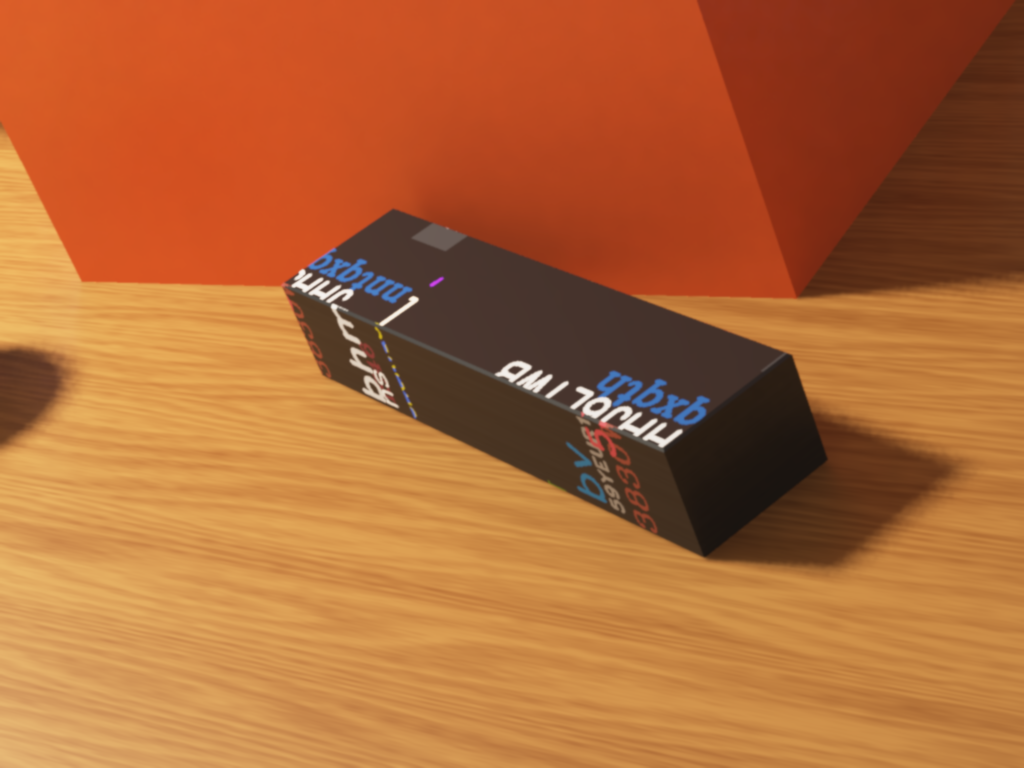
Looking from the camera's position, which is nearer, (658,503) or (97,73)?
(658,503)

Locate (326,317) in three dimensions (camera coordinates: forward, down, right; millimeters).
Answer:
(794, -20, -57)

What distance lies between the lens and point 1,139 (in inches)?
42.83

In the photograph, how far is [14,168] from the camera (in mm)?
1057

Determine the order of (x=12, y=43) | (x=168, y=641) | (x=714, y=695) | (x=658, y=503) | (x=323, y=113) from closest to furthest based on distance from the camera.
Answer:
(x=714, y=695), (x=658, y=503), (x=168, y=641), (x=323, y=113), (x=12, y=43)

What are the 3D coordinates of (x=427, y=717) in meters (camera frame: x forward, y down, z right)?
(0.663, 0.085, -0.022)

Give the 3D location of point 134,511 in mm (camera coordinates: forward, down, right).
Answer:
(798, 39, -116)

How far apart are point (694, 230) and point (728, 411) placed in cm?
11.7

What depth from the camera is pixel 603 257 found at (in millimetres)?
800

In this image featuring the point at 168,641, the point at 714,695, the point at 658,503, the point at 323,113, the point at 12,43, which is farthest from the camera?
the point at 12,43

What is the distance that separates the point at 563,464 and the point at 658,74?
117 millimetres

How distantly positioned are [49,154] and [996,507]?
398 mm

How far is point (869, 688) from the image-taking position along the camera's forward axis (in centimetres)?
61.4

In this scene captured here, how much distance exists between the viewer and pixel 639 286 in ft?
2.624

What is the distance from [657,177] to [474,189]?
70mm

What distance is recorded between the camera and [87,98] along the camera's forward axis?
880 mm

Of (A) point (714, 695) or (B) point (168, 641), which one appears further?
(B) point (168, 641)

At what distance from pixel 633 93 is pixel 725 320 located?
2.93 inches

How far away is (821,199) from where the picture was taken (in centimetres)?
77.9

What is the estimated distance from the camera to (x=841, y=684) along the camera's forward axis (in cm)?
61.9

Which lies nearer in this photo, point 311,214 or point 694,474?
point 694,474

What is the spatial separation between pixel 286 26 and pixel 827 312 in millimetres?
193

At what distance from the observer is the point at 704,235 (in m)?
0.772
